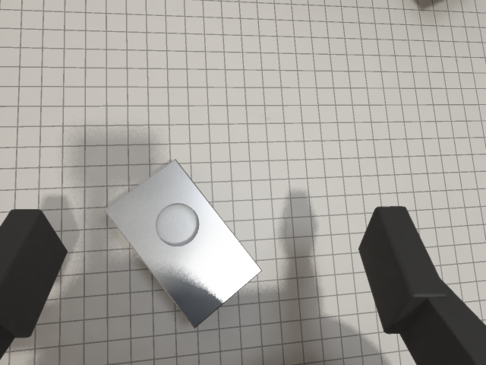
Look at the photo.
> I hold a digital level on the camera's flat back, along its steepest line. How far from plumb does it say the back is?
78 degrees
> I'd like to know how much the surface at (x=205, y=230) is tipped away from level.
0 degrees
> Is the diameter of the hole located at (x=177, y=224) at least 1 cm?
Yep
